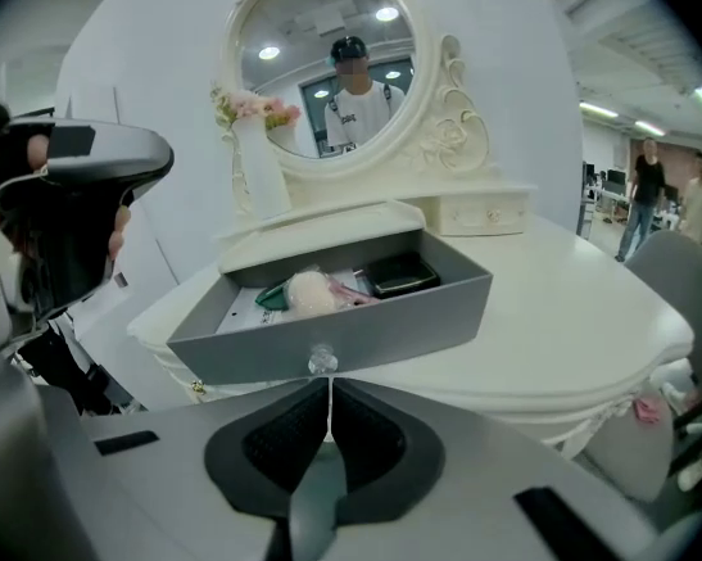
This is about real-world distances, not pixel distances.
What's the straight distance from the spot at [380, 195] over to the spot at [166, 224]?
approx 98.8 centimeters

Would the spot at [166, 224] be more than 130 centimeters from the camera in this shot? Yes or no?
no

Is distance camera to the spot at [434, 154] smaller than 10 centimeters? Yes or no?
no

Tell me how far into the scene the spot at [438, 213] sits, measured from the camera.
It's roughly 32.8 centimeters from the lens.

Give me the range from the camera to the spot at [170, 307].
32.3 centimeters, roughly.

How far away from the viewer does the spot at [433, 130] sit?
33.3 centimeters or so.

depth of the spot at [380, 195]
The spot at [380, 195] sits about 34.5 centimeters away.

